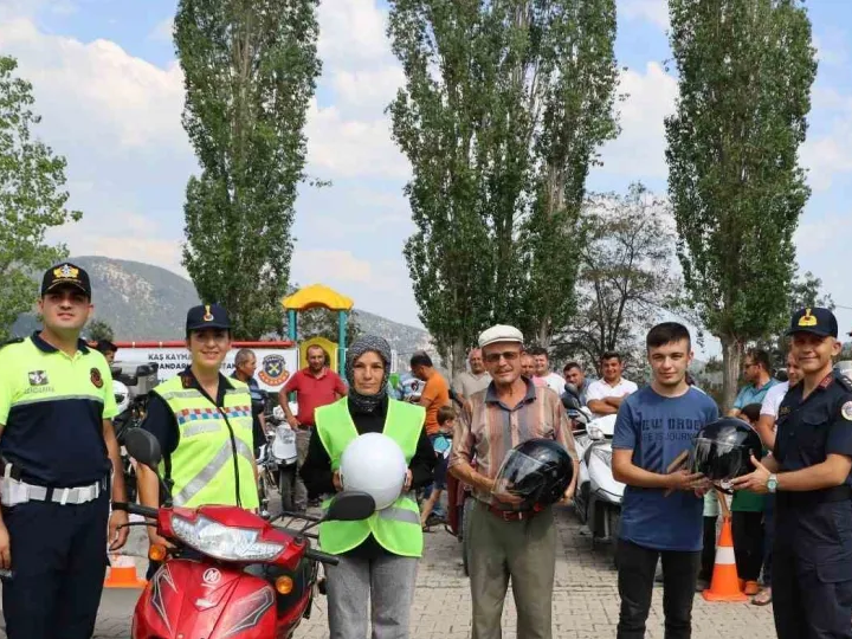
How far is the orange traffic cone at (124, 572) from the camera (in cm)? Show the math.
Edge pixels: (104, 578), (144, 578)
Physical span ≈ 24.1 cm
Span in pixels = 144 − 104 = 40 px
Focal length ≈ 940 px
Depth = focal length × physical span ÷ span in pixels = 940 × 24.1 ÷ 40 = 566.4 cm
